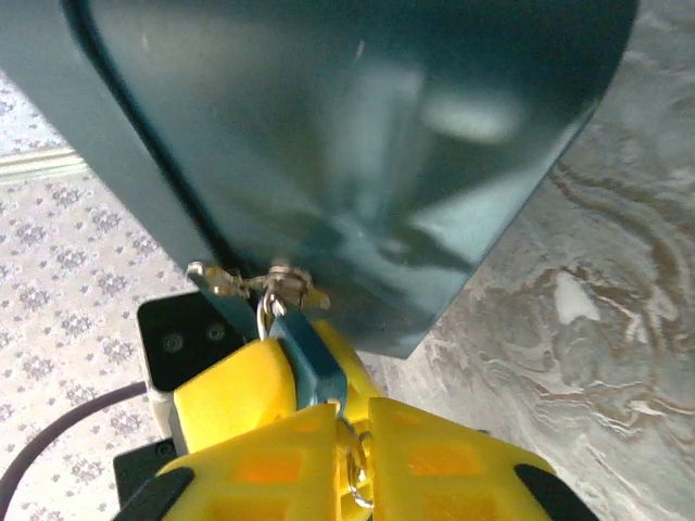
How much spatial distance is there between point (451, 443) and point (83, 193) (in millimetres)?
838

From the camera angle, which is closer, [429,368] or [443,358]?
[443,358]

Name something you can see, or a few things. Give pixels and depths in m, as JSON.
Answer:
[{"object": "small blue-grey padlock", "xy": [312, 367], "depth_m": 0.098}, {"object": "thin pale key", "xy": [354, 469], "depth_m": 0.085}]

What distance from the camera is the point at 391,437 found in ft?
0.240

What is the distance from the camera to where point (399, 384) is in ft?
1.714

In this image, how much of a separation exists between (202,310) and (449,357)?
0.175 m

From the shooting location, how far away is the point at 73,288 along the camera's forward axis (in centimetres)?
70.3

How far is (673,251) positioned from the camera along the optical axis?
96 millimetres

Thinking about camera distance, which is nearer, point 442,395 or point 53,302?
point 442,395

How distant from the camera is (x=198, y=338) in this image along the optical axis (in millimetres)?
179

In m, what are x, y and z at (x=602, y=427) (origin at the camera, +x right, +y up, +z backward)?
(0.081, -0.054, -0.135)

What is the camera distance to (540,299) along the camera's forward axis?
0.158 meters

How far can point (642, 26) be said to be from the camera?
0.305 feet

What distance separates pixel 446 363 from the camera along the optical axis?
29.6 cm

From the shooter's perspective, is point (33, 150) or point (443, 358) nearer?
point (443, 358)

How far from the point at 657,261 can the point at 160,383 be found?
168 millimetres

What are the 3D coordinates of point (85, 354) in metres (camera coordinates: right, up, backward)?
(-0.429, -0.153, -0.681)

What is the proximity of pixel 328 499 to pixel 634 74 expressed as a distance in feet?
0.360
